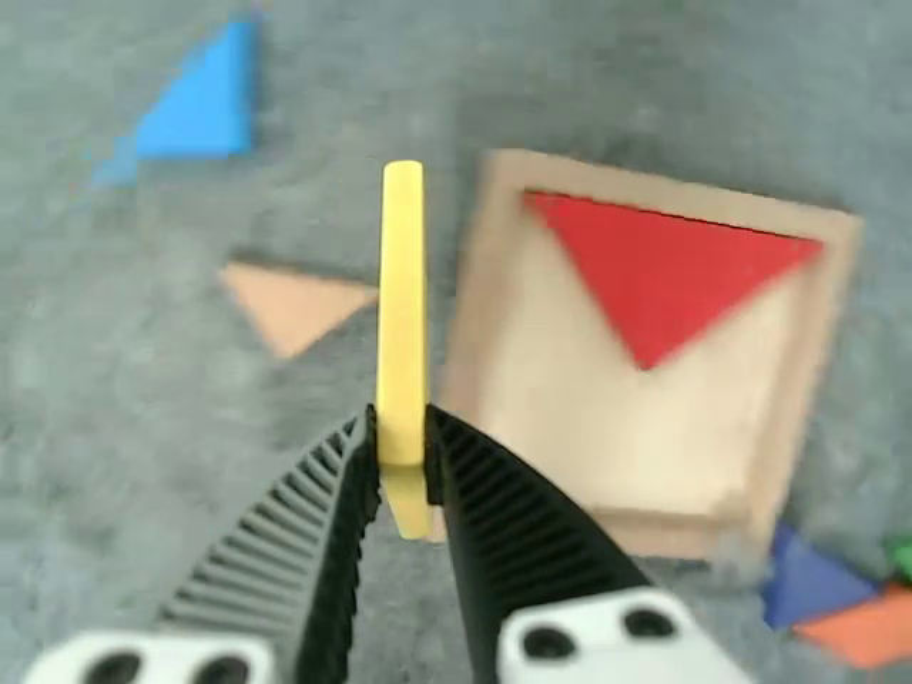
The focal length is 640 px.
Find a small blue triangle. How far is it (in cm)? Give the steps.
Location: (812, 584)
Edges: (785, 625), (829, 559)
Size in the image = sqrt((829 - 785)**2 + (625 - 559)**2) = 79 px
True size ~ 2.8 cm
Distance from the camera = focal length * true size / size in the image = 640 * 2.8 / 79 = 22.7 cm
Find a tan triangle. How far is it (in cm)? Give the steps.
Location: (292, 307)
Edges: (286, 358), (301, 274)
Size in the image = sqrt((301 - 286)**2 + (358 - 274)**2) = 85 px
True size ~ 2.5 cm
Distance from the camera = focal length * true size / size in the image = 640 * 2.5 / 85 = 18.8 cm
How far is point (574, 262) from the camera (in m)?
0.189
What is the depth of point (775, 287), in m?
0.193
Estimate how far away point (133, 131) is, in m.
0.175
